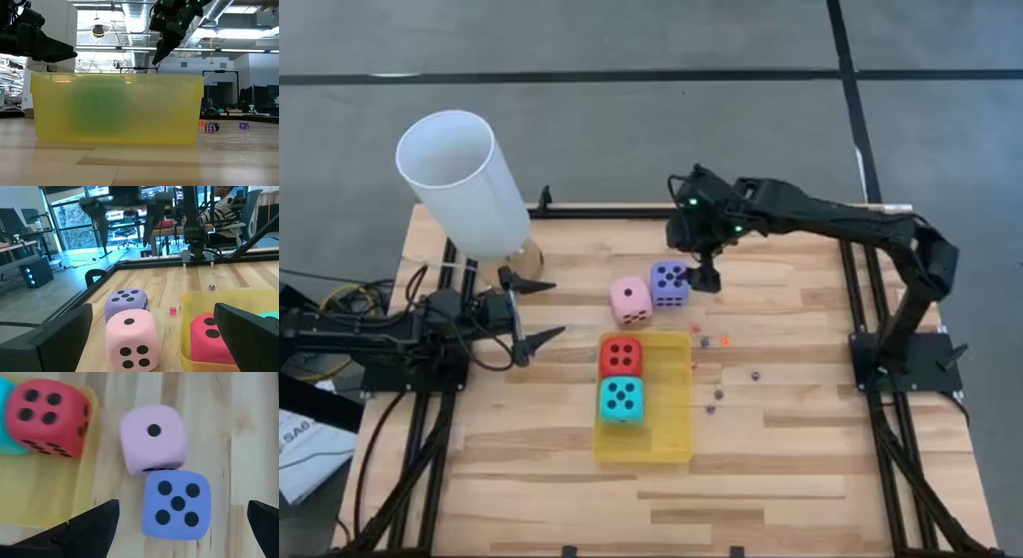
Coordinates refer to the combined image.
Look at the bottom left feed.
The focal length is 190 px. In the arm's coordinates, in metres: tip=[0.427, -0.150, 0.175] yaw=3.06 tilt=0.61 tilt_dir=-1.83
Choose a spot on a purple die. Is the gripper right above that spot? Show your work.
Purple die: pixel (176, 504)
Going straight down, the gripper lands at: (165, 513)
Gap right in the picture ≈ 0.012 m
Gap up in the picture ≈ 0.010 m
Picture right, in the arm's axes = (cos(yaw), sin(yaw)) = (cos(3.06), sin(3.06)) = (-0.997, 0.082)
Picture up, in the arm's axes = (-sin(yaw), cos(yaw)) = (-0.082, -0.997)
Move = gap right · picture right + gap up · picture up = 0.012 · (-0.997, 0.082) + 0.010 · (-0.082, -0.997) = (-0.013, -0.009) m
Target = tip + move = (0.427, -0.150) + (-0.013, -0.009) = (0.414, -0.159) m
Length of the move = √((-0.013)² + (-0.009)²) = 0.016 m
Lined up (within 0.02 m)? 0.016 < 0.02, so yes
